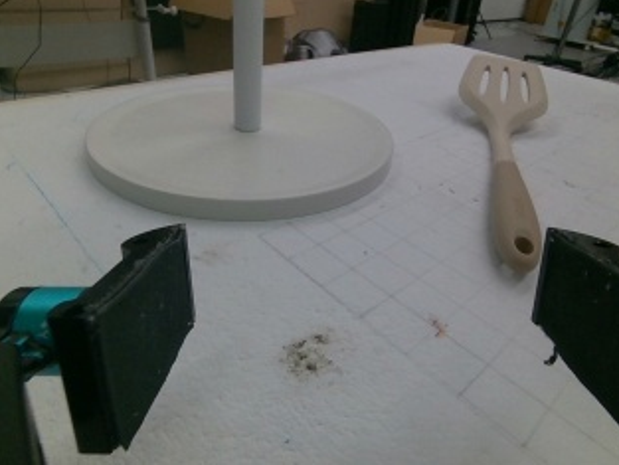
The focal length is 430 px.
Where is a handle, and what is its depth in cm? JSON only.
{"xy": [517, 234], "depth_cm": 20.5}
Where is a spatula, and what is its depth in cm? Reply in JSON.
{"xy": [499, 103], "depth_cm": 37.2}
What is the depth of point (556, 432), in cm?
13.6
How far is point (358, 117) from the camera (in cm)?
34.2
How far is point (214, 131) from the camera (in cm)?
29.6
